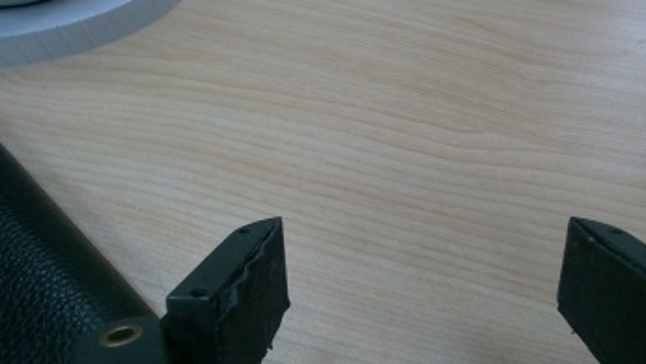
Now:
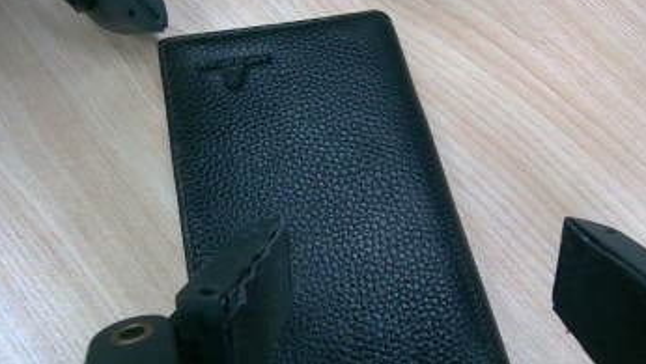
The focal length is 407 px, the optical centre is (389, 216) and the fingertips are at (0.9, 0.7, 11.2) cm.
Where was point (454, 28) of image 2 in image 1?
[106, 77]
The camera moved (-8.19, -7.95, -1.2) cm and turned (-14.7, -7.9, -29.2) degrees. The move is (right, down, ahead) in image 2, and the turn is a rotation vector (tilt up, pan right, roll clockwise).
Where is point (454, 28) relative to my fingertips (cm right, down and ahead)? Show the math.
Same point in image 1: (106, 77)
Lens distortion: small
Without the rotation = (106, 77) rotated by (14.7, 7.9, 29.2) degrees = (278, -160)
Disparity in y = -160 - 28 = -188 px
Pixels from centre = -160 - 216 = -376 px
Depth = (focal length × move down - pixels from centre × move ahead) / disparity = (407 × (-7.95) - (-376) × (-1.2)) / (-188) = (-3235.65 - 451.2) / (-188) = -3686.85 / (-188) = 19.6 cm
Right of the camera = (x - centre x) × depth / focal length = (454 - 389) × 19.6 / 407 = 3.1 cm
Down from the camera = (y - centre y) × depth / focal length = (28 - 216) × 19.6 / 407 = -9.1 cm
From the fingertips = (right, down, depth) - fingertips = (3.1, -9.1, 19.6) - (0.9, 0.7, 11.2) = (2.2, -9.8, 8.4) cm
Between the fingers? no
